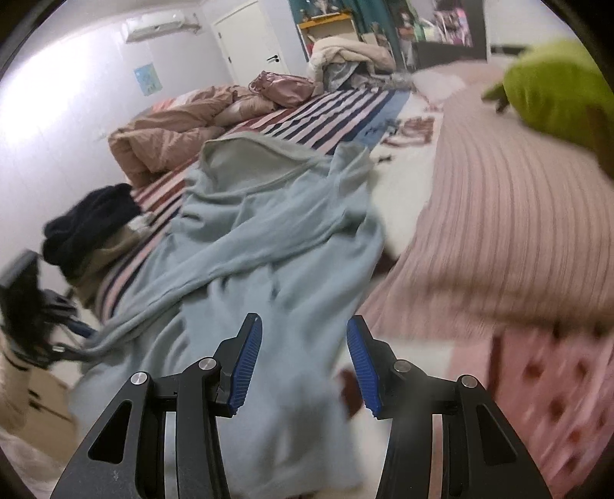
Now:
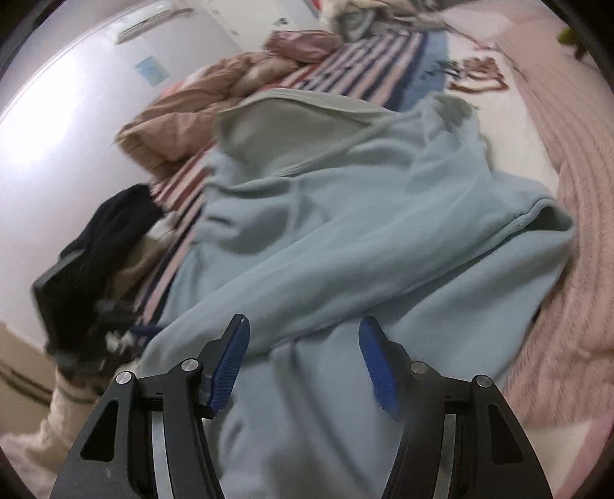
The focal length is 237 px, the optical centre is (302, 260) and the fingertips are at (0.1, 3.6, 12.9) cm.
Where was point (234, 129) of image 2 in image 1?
[212, 155]
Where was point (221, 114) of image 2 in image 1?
[205, 143]
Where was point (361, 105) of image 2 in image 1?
[305, 152]
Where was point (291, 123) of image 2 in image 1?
[253, 157]
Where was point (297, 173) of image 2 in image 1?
[251, 192]
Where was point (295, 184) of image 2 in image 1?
[245, 199]
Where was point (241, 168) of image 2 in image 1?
[212, 184]
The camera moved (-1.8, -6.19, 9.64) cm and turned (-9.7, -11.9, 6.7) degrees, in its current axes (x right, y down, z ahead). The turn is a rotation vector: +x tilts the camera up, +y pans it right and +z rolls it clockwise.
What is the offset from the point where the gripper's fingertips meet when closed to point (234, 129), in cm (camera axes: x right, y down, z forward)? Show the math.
Same point in image 1: (212, 155)
Lens distortion: too large to triangulate
Depth by eye ≈ 24.7 cm
Right of the camera ≈ -8.2 cm
Down from the camera ≈ -15.9 cm
From the fingertips = (right, down, depth) - fingertips = (-8.2, -15.9, 24.7) - (0.1, 3.6, 12.9) = (-8.3, -19.5, 11.8) cm
Between the fingers? no
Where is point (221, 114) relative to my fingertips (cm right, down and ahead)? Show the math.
Same point in image 1: (205, 143)
Lens distortion: too large to triangulate
Depth by eye ≈ 23.8 cm
Right of the camera ≈ -9.9 cm
Down from the camera ≈ -17.9 cm
From the fingertips = (right, down, depth) - fingertips = (-9.9, -17.9, 23.8) - (0.1, 3.6, 12.9) = (-10.0, -21.5, 10.9) cm
Between the fingers? no
